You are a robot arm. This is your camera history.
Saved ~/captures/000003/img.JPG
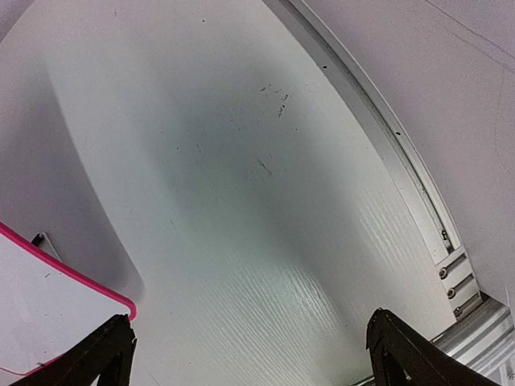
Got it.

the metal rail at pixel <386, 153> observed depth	0.232 m.
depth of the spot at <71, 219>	0.274 m.
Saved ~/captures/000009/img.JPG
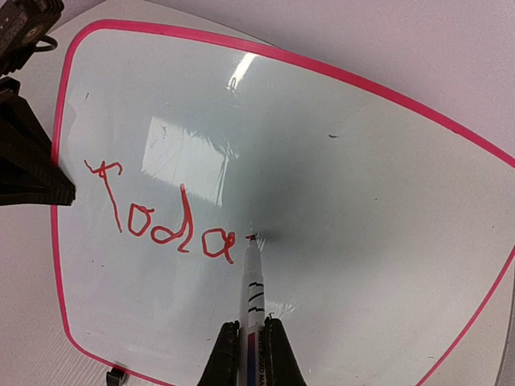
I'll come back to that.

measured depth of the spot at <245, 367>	0.070 m.
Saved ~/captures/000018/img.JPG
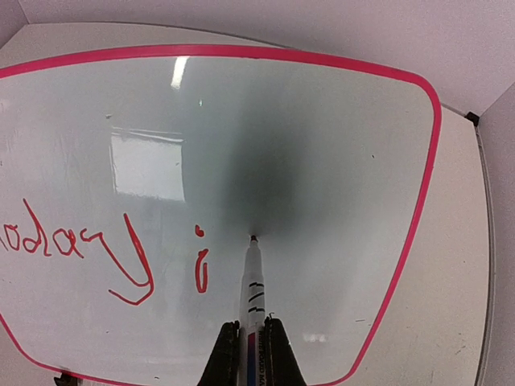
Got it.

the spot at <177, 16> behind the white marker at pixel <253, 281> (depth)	0.370 m.
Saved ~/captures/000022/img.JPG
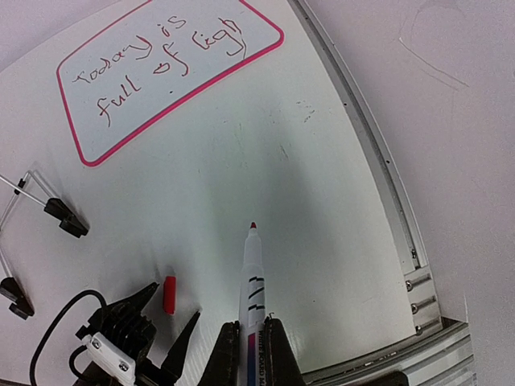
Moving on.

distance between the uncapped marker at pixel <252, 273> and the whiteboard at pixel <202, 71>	0.322 m.
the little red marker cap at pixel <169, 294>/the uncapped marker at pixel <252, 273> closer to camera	The uncapped marker.
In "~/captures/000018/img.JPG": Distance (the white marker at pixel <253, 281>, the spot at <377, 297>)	0.126 m.
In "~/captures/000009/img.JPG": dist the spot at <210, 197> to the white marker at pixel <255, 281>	0.064 m.
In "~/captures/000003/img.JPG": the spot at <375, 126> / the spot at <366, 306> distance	0.171 m.
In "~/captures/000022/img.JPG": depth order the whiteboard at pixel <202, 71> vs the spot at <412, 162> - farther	The whiteboard at pixel <202, 71>.
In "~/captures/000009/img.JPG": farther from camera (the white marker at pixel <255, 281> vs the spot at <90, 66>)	The spot at <90, 66>.
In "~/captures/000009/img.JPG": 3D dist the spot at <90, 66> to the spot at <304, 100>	0.135 m.
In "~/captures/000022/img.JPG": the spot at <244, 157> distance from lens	0.320 m.
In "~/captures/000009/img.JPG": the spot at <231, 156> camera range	0.156 m.
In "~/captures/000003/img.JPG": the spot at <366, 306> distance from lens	0.237 m.
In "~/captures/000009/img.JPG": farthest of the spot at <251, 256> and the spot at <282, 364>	The spot at <251, 256>.
